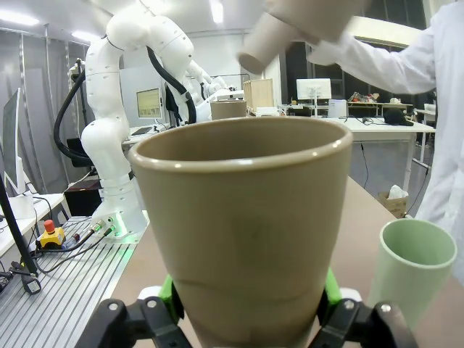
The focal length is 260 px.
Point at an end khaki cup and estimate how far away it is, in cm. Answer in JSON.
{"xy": [243, 193], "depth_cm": 6.0}
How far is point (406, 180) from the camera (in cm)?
227.0
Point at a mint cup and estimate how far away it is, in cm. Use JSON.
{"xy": [417, 253], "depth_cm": 24.1}
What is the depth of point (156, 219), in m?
0.074
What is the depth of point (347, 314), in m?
0.084
